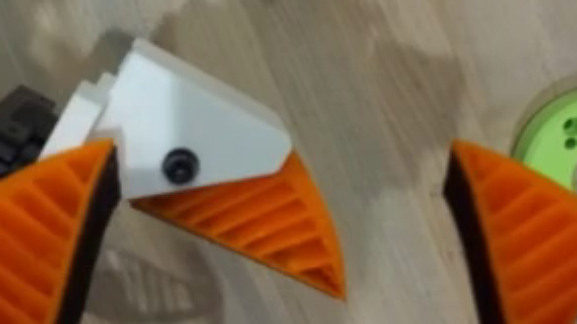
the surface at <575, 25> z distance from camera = 38.3 centimetres.
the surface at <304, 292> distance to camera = 42.4 centimetres.
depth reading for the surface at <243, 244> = 22.8 centimetres.
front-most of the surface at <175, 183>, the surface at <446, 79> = The surface at <175, 183>.
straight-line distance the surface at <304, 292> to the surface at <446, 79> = 14.2 centimetres.
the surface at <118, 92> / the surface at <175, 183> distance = 3.0 centimetres.
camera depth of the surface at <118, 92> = 19.9 centimetres.
